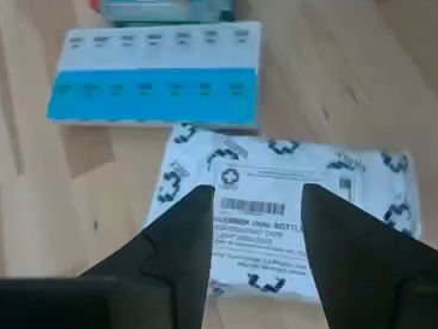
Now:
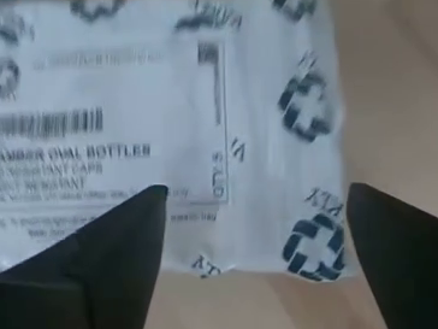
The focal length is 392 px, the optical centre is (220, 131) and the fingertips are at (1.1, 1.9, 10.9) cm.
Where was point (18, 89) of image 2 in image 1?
[237, 185]
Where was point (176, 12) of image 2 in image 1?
[328, 157]
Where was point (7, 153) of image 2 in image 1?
[229, 218]
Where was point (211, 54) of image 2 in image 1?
[347, 184]
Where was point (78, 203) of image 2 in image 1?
[267, 252]
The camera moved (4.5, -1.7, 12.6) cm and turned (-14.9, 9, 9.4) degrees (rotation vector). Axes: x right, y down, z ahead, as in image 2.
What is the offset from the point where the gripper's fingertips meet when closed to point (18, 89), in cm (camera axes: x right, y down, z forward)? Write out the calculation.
Same point in image 1: (237, 185)
Lens distortion: small
Corrected for the turn = (237, 185) rotated by (14.9, -9, -9.4) degrees = (175, 84)
Shift in x = 175 - 18 = 157 px
Pixels from centre = 175 - 220 = -45 px
Depth = (focal length * move right - pixels from centre * move ahead) / shift = (392 * 4.5 - (-45) * 12.6) / 157 = (1764 - (-567)) / 157 = 2331 / 157 = 14.8 cm
Right of the camera = (x - centre x) * depth / focal length = (18 - 220) * 14.8 / 392 = -7.6 cm
Down from the camera = (y - centre y) * depth / focal length = (89 - 131) * 14.8 / 392 = -1.6 cm
From the fingertips = (right, down, depth) - fingertips = (-7.6, -1.6, 14.8) - (1.1, 1.9, 10.9) = (-8.7, -3.5, 3.9) cm
Between the fingers? no
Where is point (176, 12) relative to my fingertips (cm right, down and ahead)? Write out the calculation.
Same point in image 1: (328, 157)
Lens distortion: small
Corrected for the turn = (328, 157) rotated by (14.9, -9, -9.4) degrees = (260, 42)
Shift in x = 260 - 176 = 84 px
Pixels from centre = 260 - 220 = 40 px
Depth = (focal length * move right - pixels from centre * move ahead) / shift = (392 * 4.5 - 40 * 12.6) / 84 = (1764 - 504) / 84 = 1260 / 84 = 15.0 cm
Right of the camera = (x - centre x) * depth / focal length = (176 - 220) * 15.0 / 392 = -1.7 cm
Down from the camera = (y - centre y) * depth / focal length = (12 - 131) * 15.0 / 392 = -4.6 cm
From the fingertips = (right, down, depth) - fingertips = (-1.7, -4.6, 15.0) - (1.1, 1.9, 10.9) = (-2.8, -6.5, 4.1) cm
Between the fingers? no
